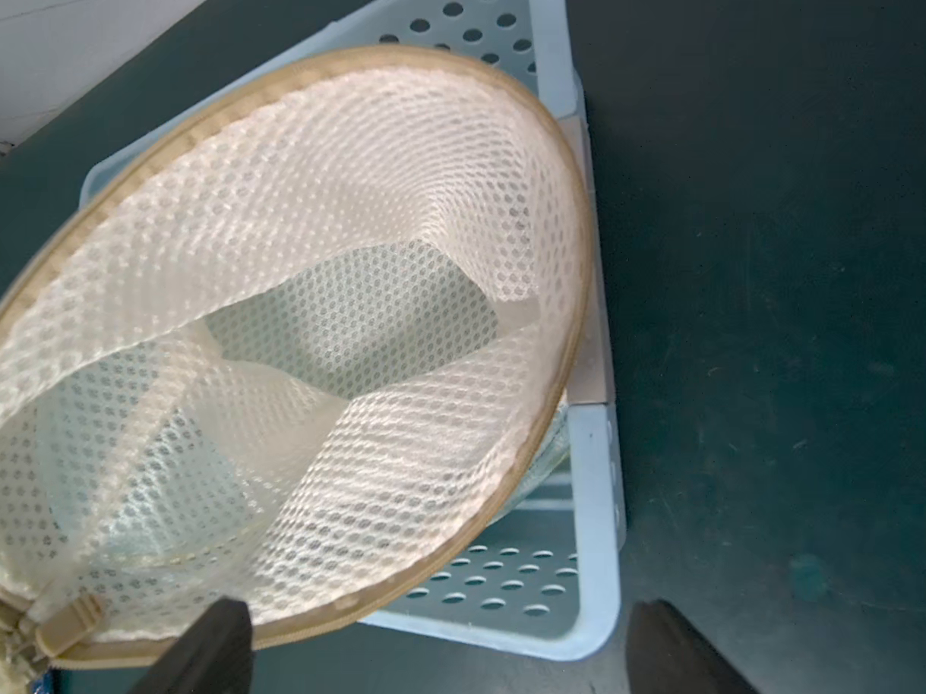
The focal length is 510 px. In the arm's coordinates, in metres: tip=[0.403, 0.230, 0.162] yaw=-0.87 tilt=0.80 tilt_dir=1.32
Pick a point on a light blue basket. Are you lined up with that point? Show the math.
Light blue basket: at (527, 594)
Going straight down, the gripper lands at: (613, 519)
Gap right in the image ≈ -0.015 m
Gap up in the image ≈ -0.016 m
Image right, in the arm's axes = (cos(yaw), sin(yaw)) = (cos(-0.87), sin(-0.87)) = (0.645, -0.764)
Image up, in the arm's axes = (-sin(yaw), cos(yaw)) = (0.764, 0.645)
Move = gap right × image right + gap up × image up = -0.015 × (0.645, -0.764) + (-0.016) × (0.764, 0.645) = (-0.022, 0.001) m
Goal = tip + move = (0.403, 0.230) + (-0.022, 0.001) = (0.381, 0.231) m
Length of the move = √((-0.022)² + 0.001²) = 0.022 m
Lined up (within 0.02 m)? 0.022 ≥ 0.02, so no
